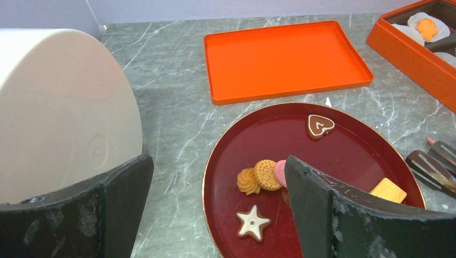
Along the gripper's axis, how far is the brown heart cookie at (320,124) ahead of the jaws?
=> 18 cm
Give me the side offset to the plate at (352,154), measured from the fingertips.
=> Right by 21 cm
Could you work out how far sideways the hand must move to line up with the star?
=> Right by 4 cm
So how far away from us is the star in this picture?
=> 31 cm
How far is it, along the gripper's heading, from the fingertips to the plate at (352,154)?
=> 13 cm
